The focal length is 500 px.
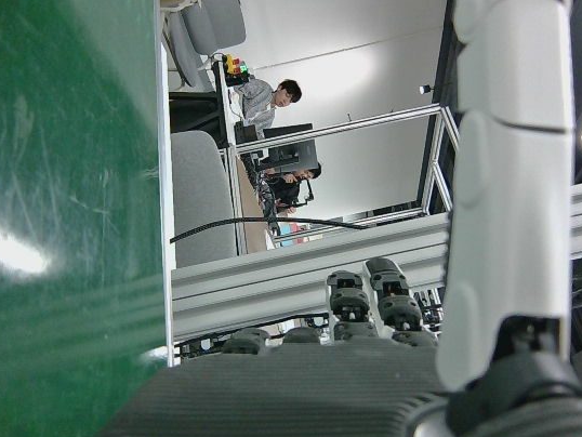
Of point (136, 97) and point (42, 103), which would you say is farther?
point (136, 97)

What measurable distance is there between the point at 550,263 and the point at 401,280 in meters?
0.160

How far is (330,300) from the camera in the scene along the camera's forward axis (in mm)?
213

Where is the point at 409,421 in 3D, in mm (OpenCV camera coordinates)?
(18, 31, 76)

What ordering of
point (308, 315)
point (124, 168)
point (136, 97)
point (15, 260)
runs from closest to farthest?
point (15, 260), point (124, 168), point (136, 97), point (308, 315)

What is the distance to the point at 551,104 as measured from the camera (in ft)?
0.207

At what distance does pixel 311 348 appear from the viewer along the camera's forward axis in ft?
0.336

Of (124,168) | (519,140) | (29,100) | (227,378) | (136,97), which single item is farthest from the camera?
(136,97)

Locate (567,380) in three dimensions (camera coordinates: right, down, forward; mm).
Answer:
(33, 19, 60)

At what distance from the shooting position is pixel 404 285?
0.216m

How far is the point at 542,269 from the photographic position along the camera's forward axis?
0.060 m

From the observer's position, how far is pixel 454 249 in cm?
6.9

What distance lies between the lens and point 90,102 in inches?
10.30

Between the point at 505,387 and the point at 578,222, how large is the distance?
435 mm

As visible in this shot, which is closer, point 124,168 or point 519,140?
point 519,140

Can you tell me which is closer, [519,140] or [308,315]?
[519,140]

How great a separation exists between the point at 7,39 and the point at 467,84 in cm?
18.5

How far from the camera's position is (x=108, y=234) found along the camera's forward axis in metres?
0.254

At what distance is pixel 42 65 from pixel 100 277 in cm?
9.6

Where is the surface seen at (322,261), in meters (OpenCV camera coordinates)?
(0.029, 0.039, 0.454)

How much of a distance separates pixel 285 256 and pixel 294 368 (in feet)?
1.192

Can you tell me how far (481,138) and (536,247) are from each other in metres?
0.016

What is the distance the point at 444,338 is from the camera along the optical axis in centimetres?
7.0
